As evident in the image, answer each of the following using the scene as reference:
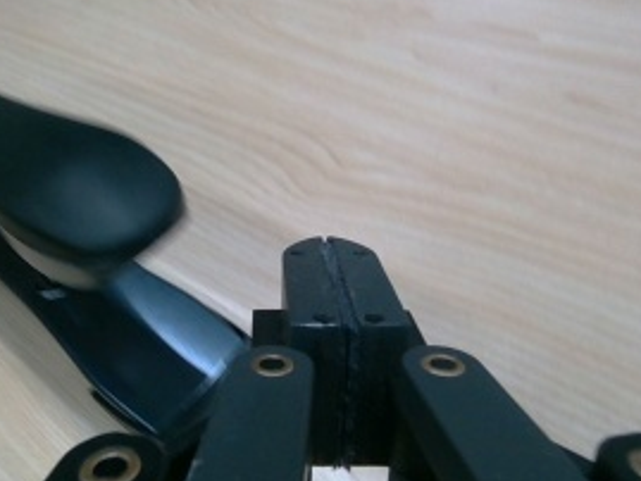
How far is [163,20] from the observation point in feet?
1.249

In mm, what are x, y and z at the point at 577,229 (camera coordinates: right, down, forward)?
(104, -4, 219)

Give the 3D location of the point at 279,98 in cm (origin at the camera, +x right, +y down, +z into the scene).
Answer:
(-2.4, -8.2, 29.9)

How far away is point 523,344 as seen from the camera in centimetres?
18.6

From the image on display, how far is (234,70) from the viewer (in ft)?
1.064

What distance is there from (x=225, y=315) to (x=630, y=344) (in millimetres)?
144

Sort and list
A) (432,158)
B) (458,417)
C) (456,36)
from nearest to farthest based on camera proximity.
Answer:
(458,417)
(432,158)
(456,36)

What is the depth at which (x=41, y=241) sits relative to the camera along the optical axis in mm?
103

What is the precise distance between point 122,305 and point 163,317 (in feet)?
0.058

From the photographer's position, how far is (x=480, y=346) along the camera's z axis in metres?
0.186

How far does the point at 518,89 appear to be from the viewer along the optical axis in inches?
11.32

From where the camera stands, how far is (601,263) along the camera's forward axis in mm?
207

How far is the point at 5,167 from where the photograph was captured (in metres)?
0.114

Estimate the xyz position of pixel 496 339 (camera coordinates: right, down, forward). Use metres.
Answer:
(0.062, 0.035, 0.188)

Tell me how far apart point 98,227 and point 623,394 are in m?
0.166

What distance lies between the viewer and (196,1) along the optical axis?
0.397m

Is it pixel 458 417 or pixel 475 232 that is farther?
pixel 475 232

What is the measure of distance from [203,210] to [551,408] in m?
0.162

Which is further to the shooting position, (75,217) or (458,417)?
(75,217)

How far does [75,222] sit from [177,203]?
0.068 ft

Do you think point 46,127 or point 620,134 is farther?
point 620,134

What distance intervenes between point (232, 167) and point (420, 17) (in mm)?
179

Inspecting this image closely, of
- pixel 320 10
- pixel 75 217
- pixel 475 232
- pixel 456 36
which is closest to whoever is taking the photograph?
pixel 75 217
